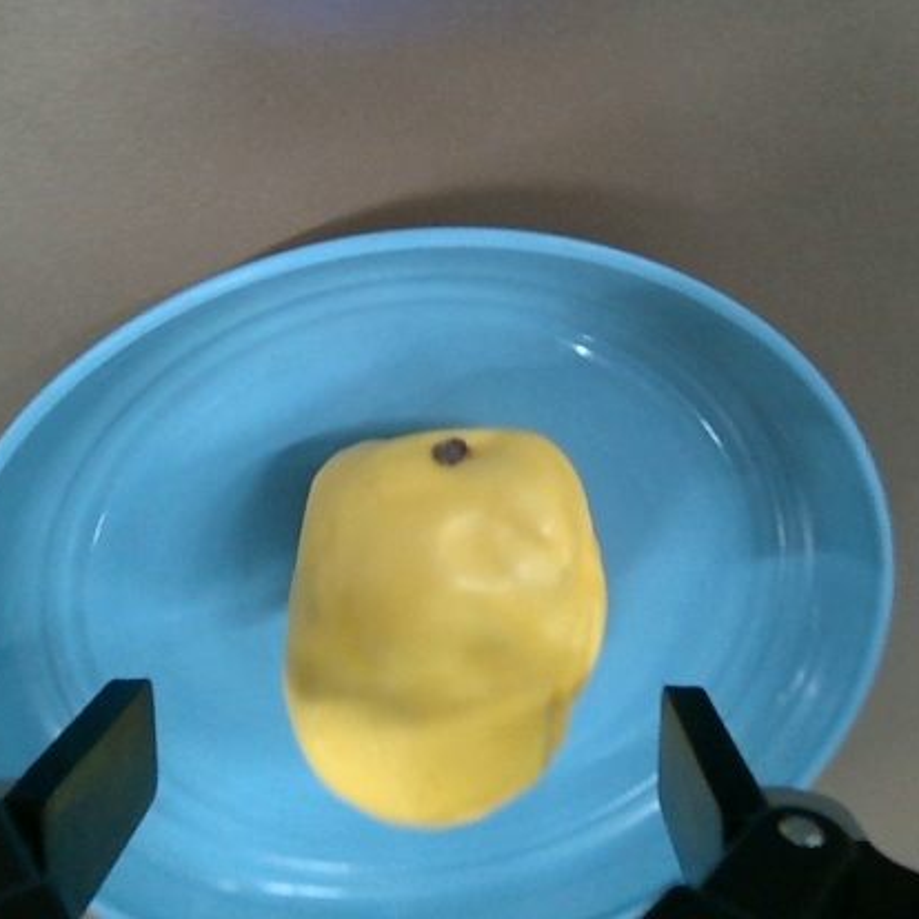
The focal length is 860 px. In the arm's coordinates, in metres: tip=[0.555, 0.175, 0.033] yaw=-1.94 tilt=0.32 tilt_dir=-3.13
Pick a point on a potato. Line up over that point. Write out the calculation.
Potato: pixel (447, 622)
Spot straight below the gripper: (415, 702)
Gap right in the picture ≈ 0.005 m
Gap up in the picture ≈ 0.029 m
Picture right, in the arm's axes = (cos(yaw), sin(yaw)) = (cos(-1.94), sin(-1.94)) = (-0.361, -0.933)
Picture up, in the arm's axes = (-sin(yaw), cos(yaw)) = (0.933, -0.361)
Move = gap right × picture right + gap up × picture up = 0.005 × (-0.361, -0.933) + 0.029 × (0.933, -0.361) = (0.025, -0.015) m
New position = tip + move = (0.555, 0.175) + (0.025, -0.015) = (0.580, 0.160) m
Length of the move = √(0.025² + (-0.015)²) = 0.029 m
Lined up before the move (within 0.02 m)? 0.029 ≥ 0.02, so no
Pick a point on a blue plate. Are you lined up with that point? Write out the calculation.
Blue plate: pixel (733, 500)
Spot straight below the gripper: (415, 702)
Gap right in the picture ≈ 0.074 m
Gap up in the picture ≈ 0.019 m
Picture right, in the arm's axes = (cos(yaw), sin(yaw)) = (cos(-1.94), sin(-1.94)) = (-0.361, -0.933)
Picture up, in the arm's axes = (-sin(yaw), cos(yaw)) = (0.933, -0.361)
Move = gap right × picture right + gap up × picture up = 0.074 × (-0.361, -0.933) + 0.019 × (0.933, -0.361) = (-0.009, -0.076) m
New position = tip + move = (0.555, 0.175) + (-0.009, -0.076) = (0.546, 0.099) m
Length of the move = √((-0.009)² + (-0.076)²) = 0.077 m
Lined up (within 0.02 m)? 0.077 ≥ 0.02, so no
